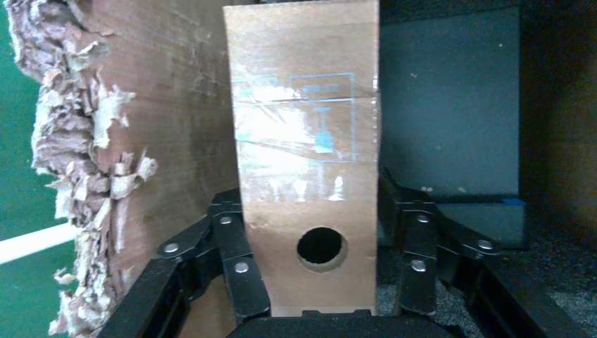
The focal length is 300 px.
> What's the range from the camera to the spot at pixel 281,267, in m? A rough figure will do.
0.13m.
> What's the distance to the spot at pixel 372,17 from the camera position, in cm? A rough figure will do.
About 11cm from the camera.
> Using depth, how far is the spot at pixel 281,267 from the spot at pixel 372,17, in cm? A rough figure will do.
Best guess: 10cm.
